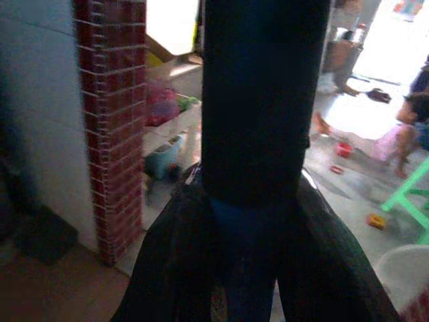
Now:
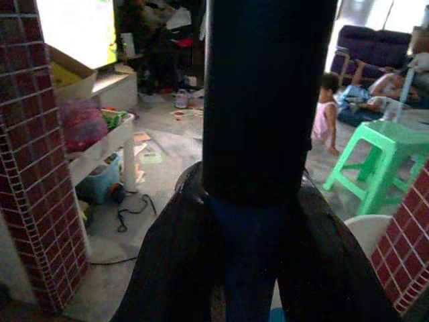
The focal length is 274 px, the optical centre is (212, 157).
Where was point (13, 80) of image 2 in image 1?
[120, 54]
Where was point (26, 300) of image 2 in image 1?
[89, 247]
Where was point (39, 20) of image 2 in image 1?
[147, 5]
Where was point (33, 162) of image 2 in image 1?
[119, 127]
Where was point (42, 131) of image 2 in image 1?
[131, 102]
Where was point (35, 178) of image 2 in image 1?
[118, 141]
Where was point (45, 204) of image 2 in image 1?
[121, 166]
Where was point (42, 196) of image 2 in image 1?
[120, 158]
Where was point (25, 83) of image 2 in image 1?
[127, 58]
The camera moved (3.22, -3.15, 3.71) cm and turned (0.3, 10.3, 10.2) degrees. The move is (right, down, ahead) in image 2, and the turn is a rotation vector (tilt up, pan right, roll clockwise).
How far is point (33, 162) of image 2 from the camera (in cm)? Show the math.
In image 1: (119, 127)
Lens distortion: small
Corrected for the turn = (119, 127) rotated by (-0.3, -10.3, -10.2) degrees = (56, 149)
Disparity in x = 56 - 33 = 23 px
Pixels from centre = 56 - 212 = -156 px
Depth = (focal length × move right - pixels from centre × move ahead) / disparity = (274 × 3.22 - (-156) × 3.71) / 23 = (882.28 - (-578.76)) / 23 = 1461.04 / 23 = 63.5 cm
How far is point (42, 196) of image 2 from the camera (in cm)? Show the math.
In image 1: (120, 158)
Lens distortion: small
Corrected for the turn = (120, 158) rotated by (-0.3, -10.3, -10.2) degrees = (63, 182)
Disparity in x = 63 - 42 = 21 px
Pixels from centre = 63 - 212 = -149 px
Depth = (focal length × move right - pixels from centre × move ahead) / disparity = (274 × 3.22 - (-149) × 3.71) / 21 = (882.28 - (-552.79)) / 21 = 1435.07 / 21 = 68.3 cm
